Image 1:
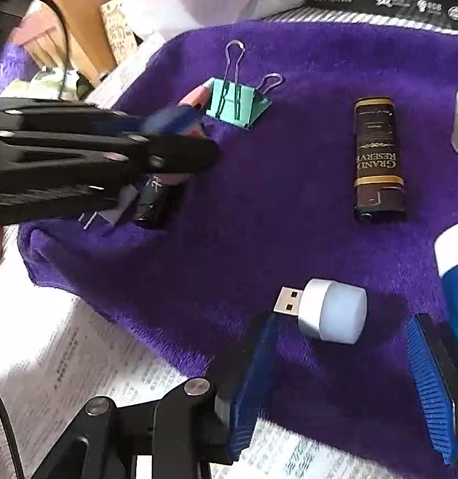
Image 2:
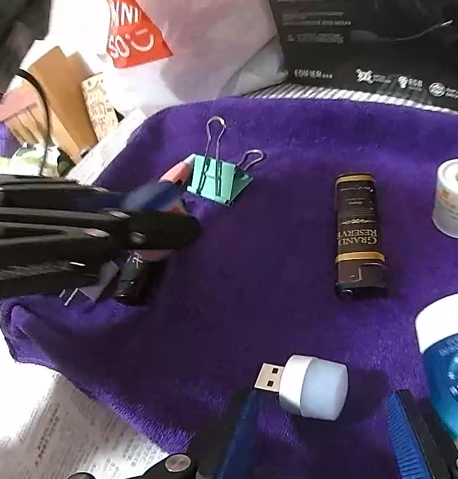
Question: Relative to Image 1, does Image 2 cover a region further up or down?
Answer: up

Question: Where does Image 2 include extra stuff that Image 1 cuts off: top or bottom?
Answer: top

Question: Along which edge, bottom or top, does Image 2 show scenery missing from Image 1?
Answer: top

